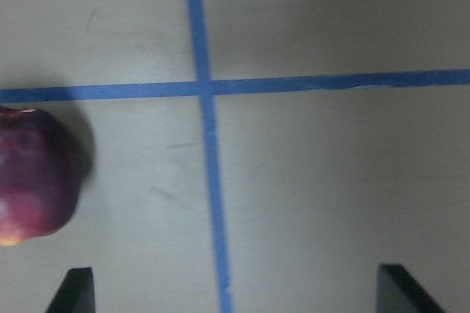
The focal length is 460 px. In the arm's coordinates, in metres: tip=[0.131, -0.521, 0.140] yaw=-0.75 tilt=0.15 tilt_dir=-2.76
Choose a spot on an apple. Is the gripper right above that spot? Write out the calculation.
Apple: at (21, 167)
Where the gripper would land: (231, 141)
Gap right in the picture ≈ -0.129 m
Gap up in the picture ≈ -0.005 m
Picture right, in the arm's axes = (cos(yaw), sin(yaw)) = (cos(-0.75), sin(-0.75)) = (0.732, -0.682)
Picture up, in the arm's axes = (-sin(yaw), cos(yaw)) = (0.682, 0.732)
Move = gap right × picture right + gap up × picture up = -0.129 × (0.732, -0.682) + (-0.005) × (0.682, 0.732) = (-0.098, 0.084) m
Goal = tip + move = (0.131, -0.521) + (-0.098, 0.084) = (0.033, -0.437) m
Length of the move = √((-0.098)² + 0.084²) = 0.129 m
Lined up (within 0.02 m)? 0.129 ≥ 0.02, so no
